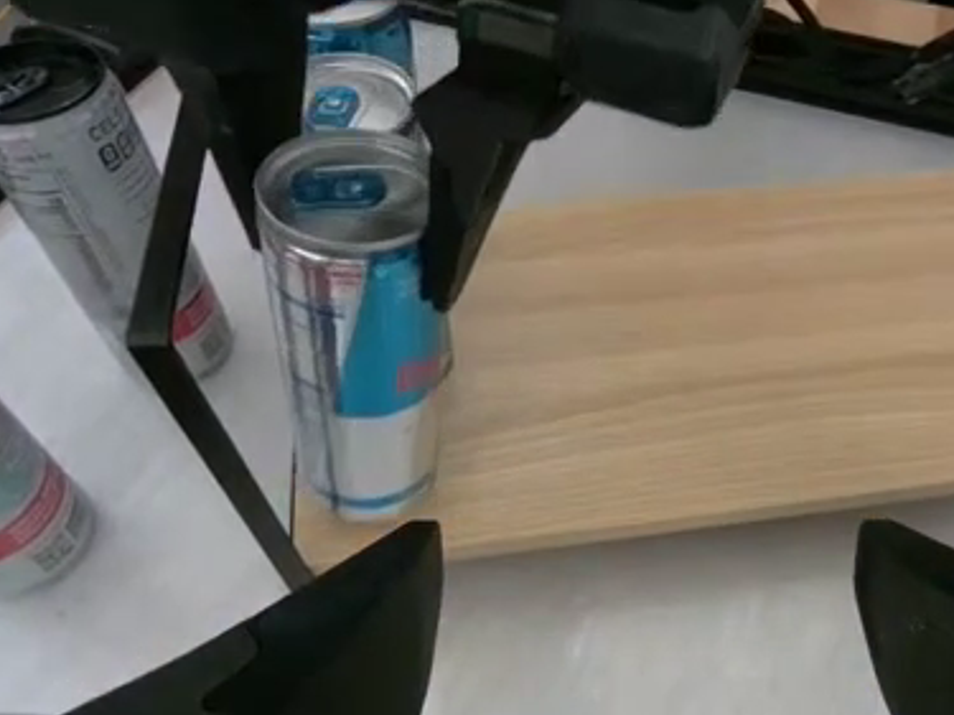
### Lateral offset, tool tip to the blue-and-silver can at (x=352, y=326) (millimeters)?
70 millimeters left.

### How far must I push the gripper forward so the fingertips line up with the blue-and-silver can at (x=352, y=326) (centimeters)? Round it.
12 centimeters.

